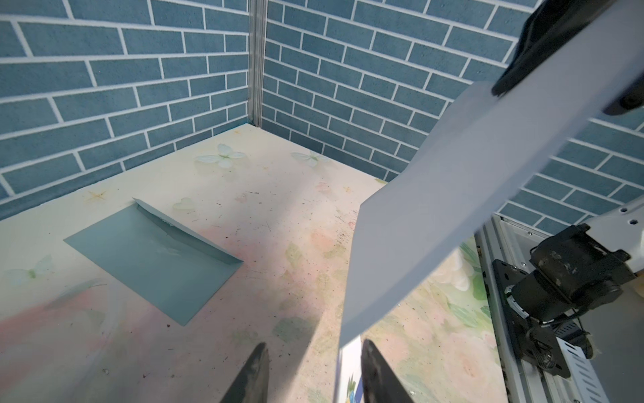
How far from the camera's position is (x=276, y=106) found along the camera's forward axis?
73.8 centimetres

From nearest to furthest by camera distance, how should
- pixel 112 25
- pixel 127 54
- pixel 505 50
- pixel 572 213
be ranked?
pixel 112 25
pixel 127 54
pixel 505 50
pixel 572 213

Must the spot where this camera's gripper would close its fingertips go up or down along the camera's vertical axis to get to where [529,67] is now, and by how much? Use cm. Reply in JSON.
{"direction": "up", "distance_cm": 10.8}

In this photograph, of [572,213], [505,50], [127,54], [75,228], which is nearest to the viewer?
[75,228]

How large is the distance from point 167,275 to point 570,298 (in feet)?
1.86

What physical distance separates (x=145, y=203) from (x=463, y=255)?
0.63 m

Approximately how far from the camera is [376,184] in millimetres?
618

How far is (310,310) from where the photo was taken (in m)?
0.32

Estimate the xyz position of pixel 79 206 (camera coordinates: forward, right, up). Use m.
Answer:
(0.365, -0.378, 0.023)

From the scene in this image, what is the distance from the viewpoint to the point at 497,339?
1.177ft

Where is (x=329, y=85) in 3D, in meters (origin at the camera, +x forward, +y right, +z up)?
(0.638, 0.045, 0.356)

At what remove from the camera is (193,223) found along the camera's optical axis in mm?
387

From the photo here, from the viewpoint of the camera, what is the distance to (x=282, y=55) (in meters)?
0.65

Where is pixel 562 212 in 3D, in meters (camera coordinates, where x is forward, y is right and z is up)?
(0.566, 0.626, 0.020)

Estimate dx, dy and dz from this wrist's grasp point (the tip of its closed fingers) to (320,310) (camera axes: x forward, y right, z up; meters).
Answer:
(0.227, 0.011, -0.069)

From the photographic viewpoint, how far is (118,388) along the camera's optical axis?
22.0 centimetres

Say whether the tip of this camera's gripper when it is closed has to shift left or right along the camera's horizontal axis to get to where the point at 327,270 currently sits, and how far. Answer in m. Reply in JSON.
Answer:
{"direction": "right", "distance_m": 0.025}

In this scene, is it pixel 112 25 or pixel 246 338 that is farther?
pixel 112 25

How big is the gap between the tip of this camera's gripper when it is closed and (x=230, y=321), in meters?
0.23

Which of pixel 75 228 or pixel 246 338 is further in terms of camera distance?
pixel 75 228

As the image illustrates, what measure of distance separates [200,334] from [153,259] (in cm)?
13.3

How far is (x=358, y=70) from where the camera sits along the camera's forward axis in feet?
1.93

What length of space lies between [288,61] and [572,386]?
2.789ft

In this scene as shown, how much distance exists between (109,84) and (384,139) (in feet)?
2.02

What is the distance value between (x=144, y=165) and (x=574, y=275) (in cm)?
74.6

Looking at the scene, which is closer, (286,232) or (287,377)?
(287,377)

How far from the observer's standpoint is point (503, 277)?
44.0 centimetres
